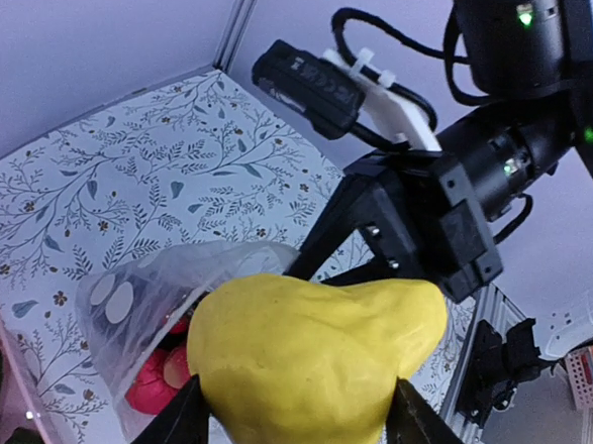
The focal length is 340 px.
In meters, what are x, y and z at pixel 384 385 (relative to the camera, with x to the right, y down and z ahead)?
(0.023, 0.043, 0.082)

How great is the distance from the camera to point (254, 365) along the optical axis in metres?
0.08

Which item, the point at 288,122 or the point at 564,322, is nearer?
the point at 564,322

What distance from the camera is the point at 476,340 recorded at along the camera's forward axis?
1.759 ft

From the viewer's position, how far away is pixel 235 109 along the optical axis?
605 millimetres

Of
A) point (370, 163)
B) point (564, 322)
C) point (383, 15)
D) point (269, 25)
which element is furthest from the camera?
point (269, 25)

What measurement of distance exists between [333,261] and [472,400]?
0.33 metres

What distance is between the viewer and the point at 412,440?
0.07 meters

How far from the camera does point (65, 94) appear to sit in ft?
1.34

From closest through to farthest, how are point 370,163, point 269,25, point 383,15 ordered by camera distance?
1. point 370,163
2. point 383,15
3. point 269,25

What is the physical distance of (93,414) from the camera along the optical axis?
26.5 cm

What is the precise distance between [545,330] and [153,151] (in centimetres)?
62.3

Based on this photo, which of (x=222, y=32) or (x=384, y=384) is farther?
(x=222, y=32)

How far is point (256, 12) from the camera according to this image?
1.961 ft

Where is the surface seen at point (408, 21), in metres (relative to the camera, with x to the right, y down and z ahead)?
(0.181, -0.324, 0.472)

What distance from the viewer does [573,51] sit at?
0.12 metres

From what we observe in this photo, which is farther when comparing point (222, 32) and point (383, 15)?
point (222, 32)

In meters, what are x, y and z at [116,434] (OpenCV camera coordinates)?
(-0.178, 0.210, 0.264)

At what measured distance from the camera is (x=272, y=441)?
7.8 centimetres

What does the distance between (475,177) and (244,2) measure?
2.029ft

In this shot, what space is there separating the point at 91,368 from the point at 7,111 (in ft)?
1.16

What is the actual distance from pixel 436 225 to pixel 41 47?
1.587 ft

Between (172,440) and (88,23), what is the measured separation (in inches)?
19.87
